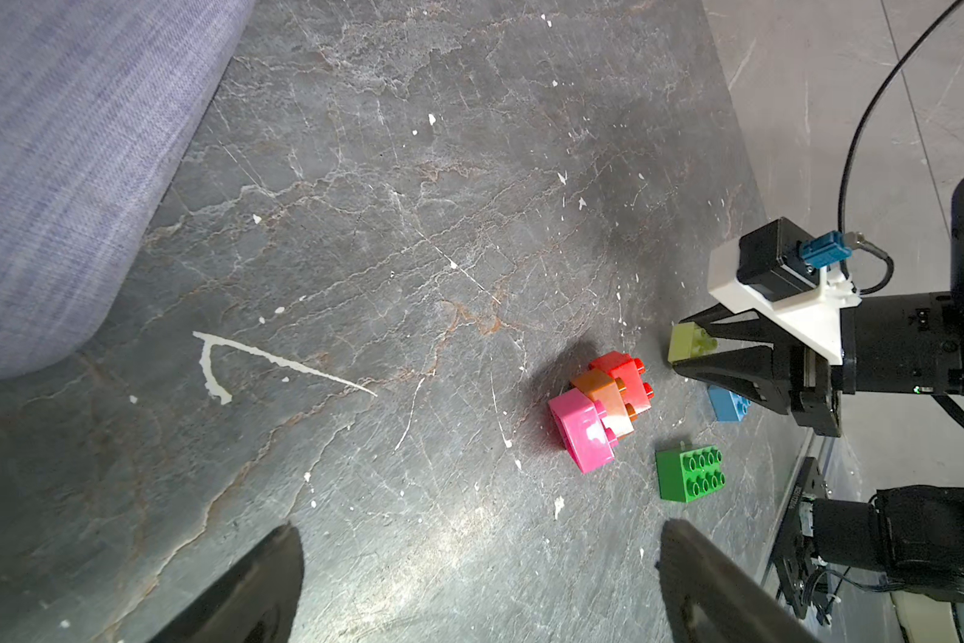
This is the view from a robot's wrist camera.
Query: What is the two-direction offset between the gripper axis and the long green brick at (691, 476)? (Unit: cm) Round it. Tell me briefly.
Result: It's 16 centimetres right and 14 centimetres down.
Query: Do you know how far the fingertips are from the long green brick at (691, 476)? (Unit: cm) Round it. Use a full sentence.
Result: Right now, the long green brick at (691, 476) is 26 centimetres from the gripper tips.
